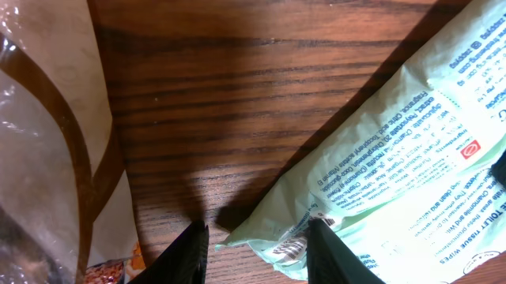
What lateral offset separates the packet at (387, 180) from the gripper's fingertips?
=> right: 1.7 inches
At what distance from the camera does the packet at (387, 180) appear?
=> 3.3 inches
in the cam frame, jaws up or down toward the packet at (387, 180)
=> up
